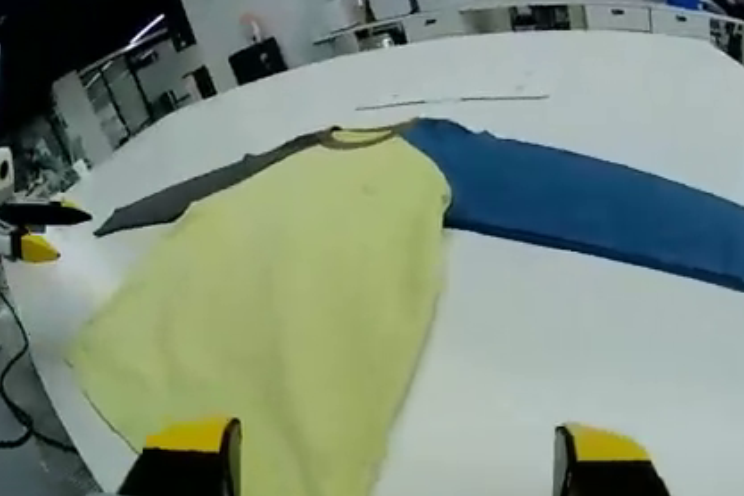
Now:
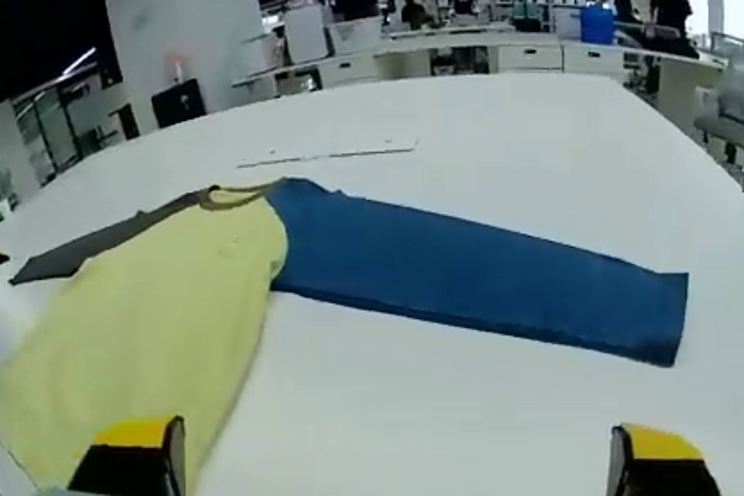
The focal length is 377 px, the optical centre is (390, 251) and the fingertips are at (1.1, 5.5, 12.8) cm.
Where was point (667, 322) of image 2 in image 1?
out of view
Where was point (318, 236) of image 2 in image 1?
[478, 174]
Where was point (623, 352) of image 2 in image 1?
out of view
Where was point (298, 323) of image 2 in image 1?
[482, 261]
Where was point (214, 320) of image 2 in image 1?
[376, 257]
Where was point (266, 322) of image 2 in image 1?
[446, 259]
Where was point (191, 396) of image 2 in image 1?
[361, 338]
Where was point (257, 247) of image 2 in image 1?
[413, 183]
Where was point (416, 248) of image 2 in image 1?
[586, 190]
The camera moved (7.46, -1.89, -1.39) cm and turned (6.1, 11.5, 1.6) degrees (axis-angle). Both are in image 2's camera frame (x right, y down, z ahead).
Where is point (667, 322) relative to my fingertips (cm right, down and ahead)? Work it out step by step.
Match in image 1: out of view, so can't triangulate
Estimated depth: about 19.1 cm
Right of the camera: about 17.8 cm
Down from the camera: about 4.5 cm
Offset = (right, down, depth) - fingertips = (17.8, 4.5, 19.1) - (1.1, 5.5, 12.8) = (16.7, -1.0, 6.3) cm
Between the fingers? no
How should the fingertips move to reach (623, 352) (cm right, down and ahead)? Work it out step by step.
Match in image 1: out of view, so can't triangulate
Estimated depth: about 18.6 cm
Right of the camera: about 13.7 cm
Down from the camera: about 5.9 cm
Offset = (right, down, depth) - fingertips = (13.7, 5.9, 18.6) - (1.1, 5.5, 12.8) = (12.6, 0.4, 5.8) cm
Between the fingers? no
